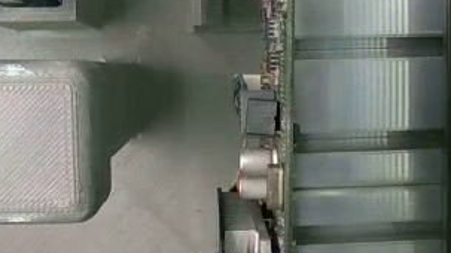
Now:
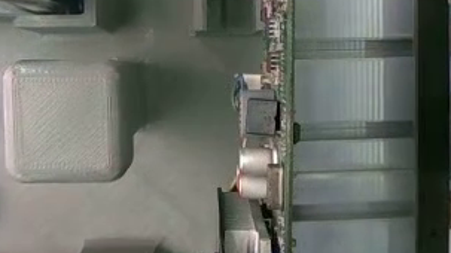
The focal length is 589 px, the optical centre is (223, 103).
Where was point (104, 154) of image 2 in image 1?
[70, 188]
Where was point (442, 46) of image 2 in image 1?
out of view
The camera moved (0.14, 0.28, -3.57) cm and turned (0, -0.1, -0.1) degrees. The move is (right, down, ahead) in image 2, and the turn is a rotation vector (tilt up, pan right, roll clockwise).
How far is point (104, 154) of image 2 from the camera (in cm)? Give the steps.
In image 1: (70, 188)
Lens distortion: small
With the camera's turn undone = (70, 188) rotated by (0, 0.1, 0.1) degrees = (71, 188)
Parallax in y = 188 − 154 = 34 px
Pixels from centre = 188 − 103 = 85 px
Depth = (focal length × move down − pixels from centre × move ahead) ÷ parallax = (589 × 0.28 − 85 × (-3.57)) ÷ 34 = (164.92 − (-303.45)) ÷ 34 = 468.37 ÷ 34 = 13.8 cm
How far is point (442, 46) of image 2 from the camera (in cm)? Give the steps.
In image 1: out of view, so can't triangulate
Depth ≈ 26.6 cm
